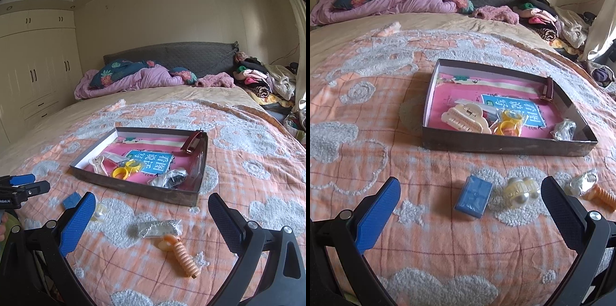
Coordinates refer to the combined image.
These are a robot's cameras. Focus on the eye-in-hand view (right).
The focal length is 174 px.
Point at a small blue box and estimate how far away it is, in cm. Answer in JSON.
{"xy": [474, 197], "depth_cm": 17.8}
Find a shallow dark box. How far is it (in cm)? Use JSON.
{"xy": [507, 147], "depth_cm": 23.7}
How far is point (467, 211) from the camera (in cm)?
17.1
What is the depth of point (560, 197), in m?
0.08
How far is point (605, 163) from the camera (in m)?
0.27
